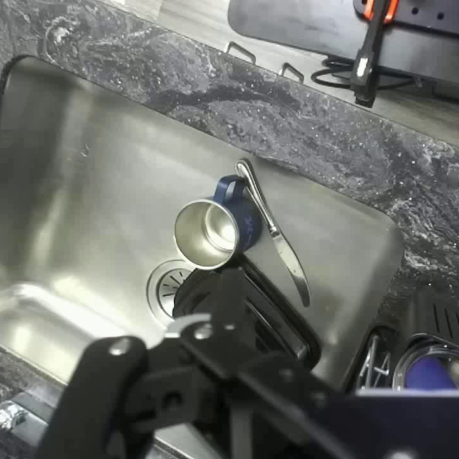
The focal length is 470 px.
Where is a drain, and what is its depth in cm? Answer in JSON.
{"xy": [168, 276], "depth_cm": 72.1}
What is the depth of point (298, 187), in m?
0.64
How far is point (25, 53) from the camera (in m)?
0.57
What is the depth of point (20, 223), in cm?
73.5
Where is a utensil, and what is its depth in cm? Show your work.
Location: (245, 169)
Edge pixels: (239, 159), (310, 301)
Apparent span = √((310 − 239)² + (301 − 159)²) = 159 px
Physical span ≈ 22.2 cm
Distance = focal length × physical span / apparent span = 470 × 22.2 / 159 = 65.6 cm
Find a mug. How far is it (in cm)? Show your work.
Location: (210, 241)
Edge pixels: (177, 250), (251, 202)
Apparent span = √((251 − 177)² + (250 − 202)²) = 88 px
Physical span ≈ 11.7 cm
Distance = focal length × physical span / apparent span = 470 × 11.7 / 88 = 62.5 cm
